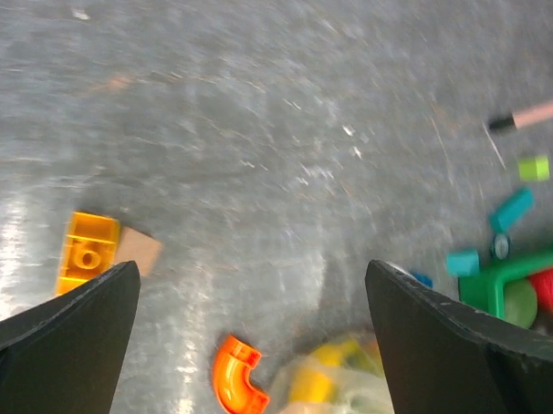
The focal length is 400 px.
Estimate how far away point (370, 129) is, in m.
0.428
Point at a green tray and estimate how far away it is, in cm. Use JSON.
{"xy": [480, 287], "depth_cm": 45.9}
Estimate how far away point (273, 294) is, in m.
0.390
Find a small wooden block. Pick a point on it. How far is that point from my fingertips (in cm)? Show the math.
Where the fingertips would meet: pixel (251, 269), depth ≈ 14.9 cm
Small wooden block: pixel (139, 248), depth ≈ 30.7 cm
Ahead = object depth - fingertip depth = 30.7 - 14.9 = 15.8 cm
Right of the fingertips ≈ -9.0 cm
Down from the fingertips ≈ 0.3 cm
Straight-line distance = sqrt(ahead^2 + right^2 + down^2) = sqrt(15.8^2 + (-9.0)^2 + 0.3^2) = 18.2 cm
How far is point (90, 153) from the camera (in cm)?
31.6
